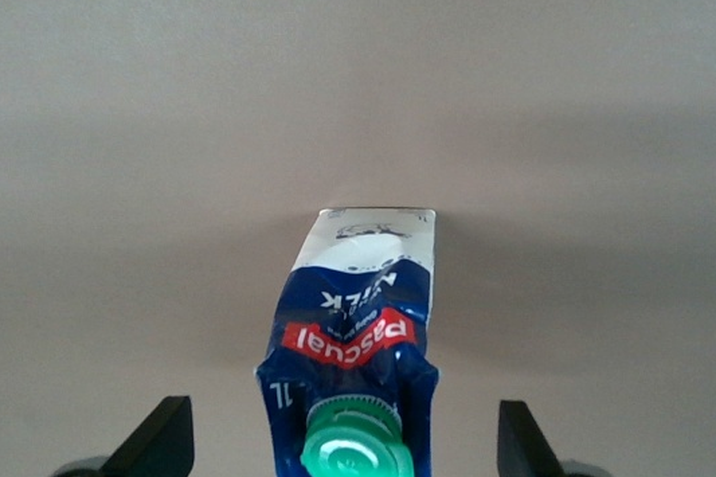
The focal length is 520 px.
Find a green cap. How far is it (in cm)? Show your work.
Position in the image: (356, 456)
Endpoints: (301, 460), (400, 437)
Apparent size = √((400 - 301)² + (460 - 437)²) = 102 px
Actual size ≈ 3.2 cm
Distance = focal length × actual size / apparent size = 520 × 3.2 / 102 = 16.3 cm
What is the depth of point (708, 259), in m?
0.333
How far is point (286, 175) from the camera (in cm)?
33.3
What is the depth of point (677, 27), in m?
0.292
